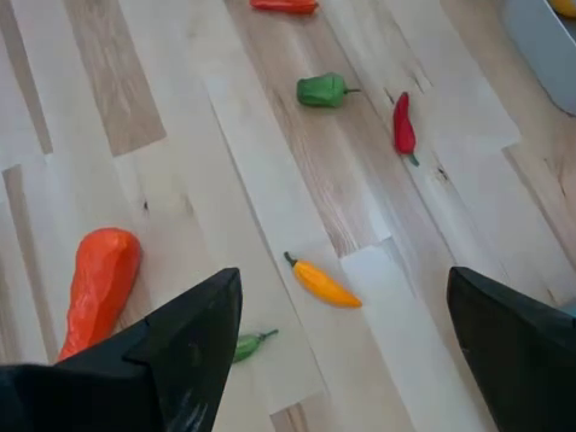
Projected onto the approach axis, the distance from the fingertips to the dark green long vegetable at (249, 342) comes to 13.0 centimetres.
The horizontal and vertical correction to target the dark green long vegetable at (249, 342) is 5.2 centimetres to the left and 11.9 centimetres down.
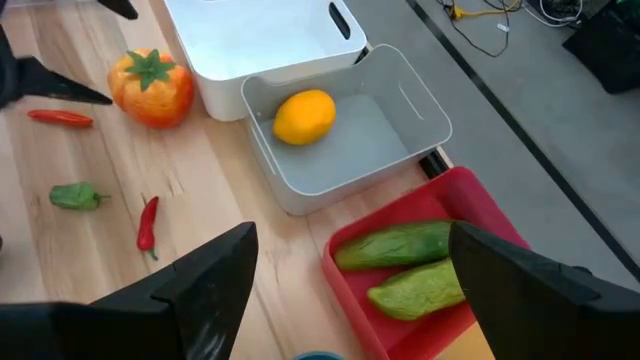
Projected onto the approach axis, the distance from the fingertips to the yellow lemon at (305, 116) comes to 25.5 centimetres.
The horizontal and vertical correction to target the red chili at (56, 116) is 28.2 centimetres to the left and 0.3 centimetres up.
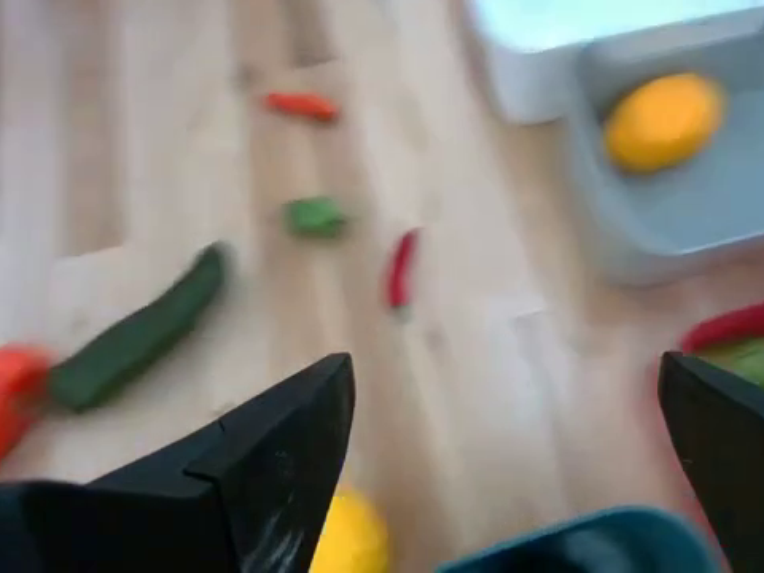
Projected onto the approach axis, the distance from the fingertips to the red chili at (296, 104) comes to 30.2 centimetres.
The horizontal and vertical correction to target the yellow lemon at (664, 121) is 11.5 centimetres to the right and 4.1 centimetres up.
